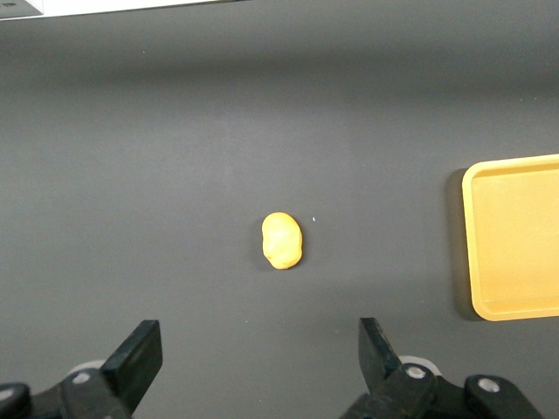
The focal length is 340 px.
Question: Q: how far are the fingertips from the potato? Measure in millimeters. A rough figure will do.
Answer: 384 mm

